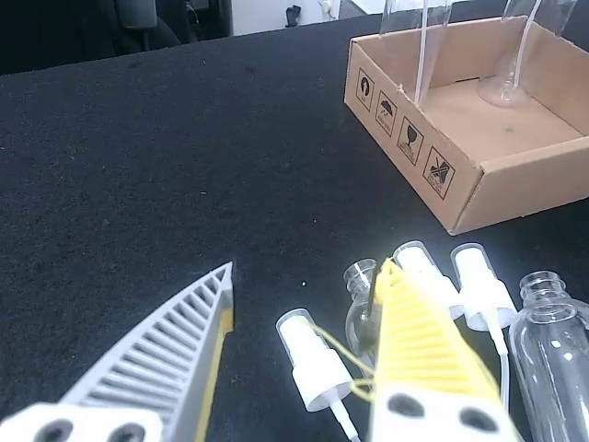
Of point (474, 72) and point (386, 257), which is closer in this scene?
point (386, 257)

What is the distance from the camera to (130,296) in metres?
0.221

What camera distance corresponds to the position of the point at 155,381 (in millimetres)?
76

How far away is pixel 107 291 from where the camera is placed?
0.224m

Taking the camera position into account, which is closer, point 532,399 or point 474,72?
point 532,399

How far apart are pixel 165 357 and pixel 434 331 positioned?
0.209 feet

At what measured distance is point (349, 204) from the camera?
264 mm

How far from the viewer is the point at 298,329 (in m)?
0.200

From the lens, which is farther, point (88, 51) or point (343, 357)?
point (88, 51)

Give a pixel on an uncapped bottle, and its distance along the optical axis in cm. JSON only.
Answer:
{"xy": [363, 276], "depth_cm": 20.5}

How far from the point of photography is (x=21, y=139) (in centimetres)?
31.6

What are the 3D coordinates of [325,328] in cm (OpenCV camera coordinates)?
(2.1, 5.6, 20.7)

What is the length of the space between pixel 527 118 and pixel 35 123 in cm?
38.0

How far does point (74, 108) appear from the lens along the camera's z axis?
34.3 cm

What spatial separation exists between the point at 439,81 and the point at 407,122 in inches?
4.83

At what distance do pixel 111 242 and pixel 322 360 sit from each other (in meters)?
0.141

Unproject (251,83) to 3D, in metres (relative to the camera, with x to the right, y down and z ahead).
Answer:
(-0.027, -0.114, 0.364)

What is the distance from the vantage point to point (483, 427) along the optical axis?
76 millimetres
